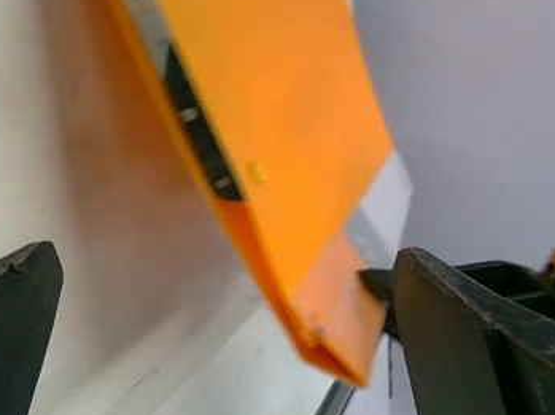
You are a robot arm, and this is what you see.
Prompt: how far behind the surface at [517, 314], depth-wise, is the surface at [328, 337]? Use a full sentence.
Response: From the camera, the surface at [328, 337] is more distant than the surface at [517, 314] by 103 millimeters.

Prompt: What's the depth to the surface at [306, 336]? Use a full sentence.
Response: From the lens, the surface at [306, 336] is about 200 millimeters away.

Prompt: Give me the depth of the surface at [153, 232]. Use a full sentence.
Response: From the lens, the surface at [153, 232] is about 276 millimeters away.

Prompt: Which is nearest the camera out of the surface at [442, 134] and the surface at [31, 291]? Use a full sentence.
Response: The nearer to the camera, of the surface at [442, 134] and the surface at [31, 291], is the surface at [31, 291].

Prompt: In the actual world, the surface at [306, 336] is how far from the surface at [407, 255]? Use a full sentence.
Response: In the real scene, the surface at [306, 336] and the surface at [407, 255] are separated by 71 millimeters, point to point.

